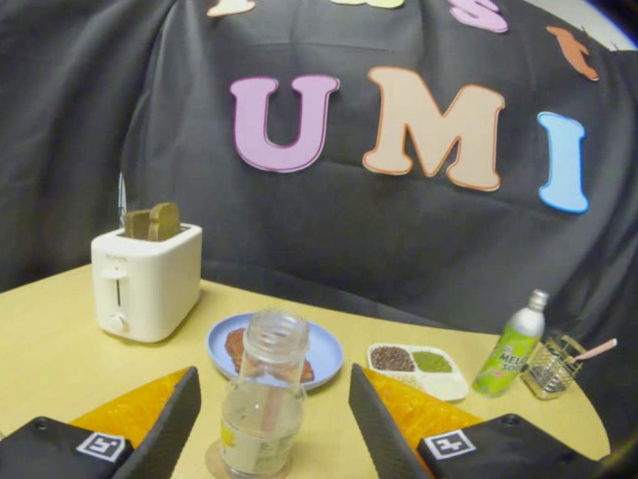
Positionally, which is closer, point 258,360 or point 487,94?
point 258,360

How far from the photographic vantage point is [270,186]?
0.755 metres

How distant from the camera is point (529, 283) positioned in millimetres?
614

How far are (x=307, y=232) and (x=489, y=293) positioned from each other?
0.502 meters

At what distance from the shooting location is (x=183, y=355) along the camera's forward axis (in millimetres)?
356

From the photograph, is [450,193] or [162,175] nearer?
[450,193]

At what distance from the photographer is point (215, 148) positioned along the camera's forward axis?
764 millimetres

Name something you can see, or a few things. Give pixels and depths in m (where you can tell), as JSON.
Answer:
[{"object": "white toaster", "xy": [145, 282], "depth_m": 0.345}, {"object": "round brown coaster", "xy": [239, 475], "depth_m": 0.169}, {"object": "green soda bottle", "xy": [511, 349], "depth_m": 0.319}, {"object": "blue plate", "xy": [321, 354], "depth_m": 0.401}, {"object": "yellow table", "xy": [37, 354], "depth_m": 0.244}, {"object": "wire basket", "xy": [553, 368]}]

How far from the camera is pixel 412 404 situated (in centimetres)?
10.0

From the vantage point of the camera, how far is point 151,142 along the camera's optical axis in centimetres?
79.9

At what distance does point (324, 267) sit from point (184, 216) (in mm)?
450

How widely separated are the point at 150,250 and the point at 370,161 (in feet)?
1.717

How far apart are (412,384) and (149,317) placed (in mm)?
382

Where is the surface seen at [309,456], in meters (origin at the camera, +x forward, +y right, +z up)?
(0.224, 0.000, -0.246)

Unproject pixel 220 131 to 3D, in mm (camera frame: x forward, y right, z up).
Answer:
(749, -261, 345)

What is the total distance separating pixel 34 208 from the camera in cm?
50.2

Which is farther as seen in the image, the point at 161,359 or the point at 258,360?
the point at 161,359

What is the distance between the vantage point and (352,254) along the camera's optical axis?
73.6 centimetres
